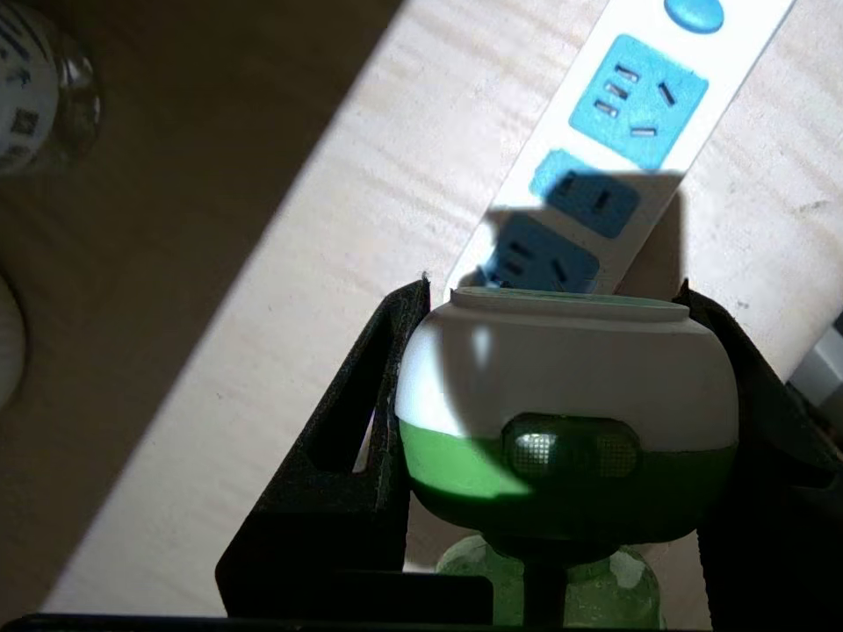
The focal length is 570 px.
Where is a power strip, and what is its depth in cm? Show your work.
Location: (669, 53)
Endpoints: (548, 106), (677, 186)
Span in pixels = √((677 − 548)² + (186 − 106)²) = 152 px
Physical span ≈ 5.1 cm
Distance from the camera = focal length × physical span / span in pixels = 570 × 5.1 / 152 = 19.1 cm
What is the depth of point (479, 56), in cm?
21.8
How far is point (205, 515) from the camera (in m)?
0.25
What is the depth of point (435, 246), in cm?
22.7
